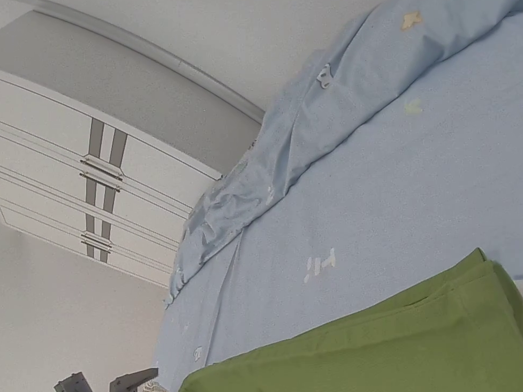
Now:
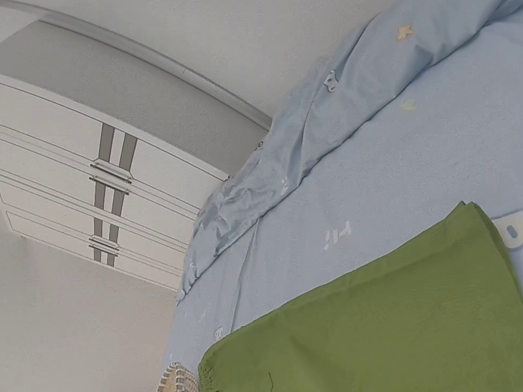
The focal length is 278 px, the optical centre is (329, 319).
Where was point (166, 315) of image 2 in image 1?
[160, 313]
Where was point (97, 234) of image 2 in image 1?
[89, 230]
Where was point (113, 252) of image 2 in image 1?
[105, 249]
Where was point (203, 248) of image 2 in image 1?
[190, 253]
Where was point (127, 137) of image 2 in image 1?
[117, 133]
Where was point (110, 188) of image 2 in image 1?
[101, 185]
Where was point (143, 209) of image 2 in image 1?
[134, 207]
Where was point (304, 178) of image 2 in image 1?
[291, 188]
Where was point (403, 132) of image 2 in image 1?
[405, 140]
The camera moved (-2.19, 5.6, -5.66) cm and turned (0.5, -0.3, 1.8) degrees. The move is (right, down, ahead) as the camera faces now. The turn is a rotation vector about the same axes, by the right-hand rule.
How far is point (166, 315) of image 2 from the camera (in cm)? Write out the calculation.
In image 1: (160, 313)
Lens distortion: too large to triangulate
Depth by eye ≈ 255.5 cm
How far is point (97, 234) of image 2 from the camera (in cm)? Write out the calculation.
In image 1: (89, 230)
Lens distortion: too large to triangulate
Depth by eye ≈ 158.1 cm
